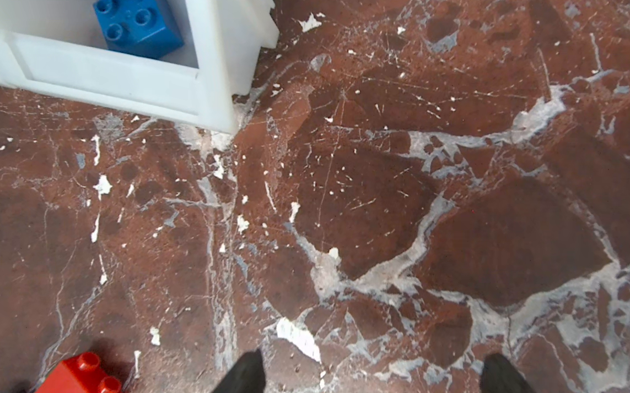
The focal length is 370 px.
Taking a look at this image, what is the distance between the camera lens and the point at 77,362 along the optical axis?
0.207m

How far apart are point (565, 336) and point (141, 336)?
21.1 centimetres

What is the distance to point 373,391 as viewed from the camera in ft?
0.609

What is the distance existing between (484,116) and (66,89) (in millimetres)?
209

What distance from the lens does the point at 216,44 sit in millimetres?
151

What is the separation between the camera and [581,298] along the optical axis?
16.7cm

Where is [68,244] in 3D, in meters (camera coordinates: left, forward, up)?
(0.130, 0.228, -0.022)

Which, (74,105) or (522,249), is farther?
(74,105)

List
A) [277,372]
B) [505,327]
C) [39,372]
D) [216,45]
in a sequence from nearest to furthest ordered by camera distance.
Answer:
[216,45] < [505,327] < [277,372] < [39,372]

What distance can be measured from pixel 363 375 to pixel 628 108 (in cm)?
18.5

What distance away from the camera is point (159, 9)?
20.4cm

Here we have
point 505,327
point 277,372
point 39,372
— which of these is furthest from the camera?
point 39,372

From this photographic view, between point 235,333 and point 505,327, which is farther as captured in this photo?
point 235,333

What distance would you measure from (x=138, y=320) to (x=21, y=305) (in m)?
0.066

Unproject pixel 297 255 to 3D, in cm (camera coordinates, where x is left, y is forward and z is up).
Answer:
(0.7, 19.9, -2.8)

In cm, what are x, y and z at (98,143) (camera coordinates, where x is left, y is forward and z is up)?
(12.0, 23.0, 2.9)

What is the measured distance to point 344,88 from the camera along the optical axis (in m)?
0.201

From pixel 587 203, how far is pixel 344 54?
5.77 inches

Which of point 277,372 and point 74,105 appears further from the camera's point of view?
point 74,105

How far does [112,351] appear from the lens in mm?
217

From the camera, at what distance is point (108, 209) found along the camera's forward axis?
224mm

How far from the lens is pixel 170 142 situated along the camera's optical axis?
0.722 ft

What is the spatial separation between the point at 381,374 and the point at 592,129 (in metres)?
0.157
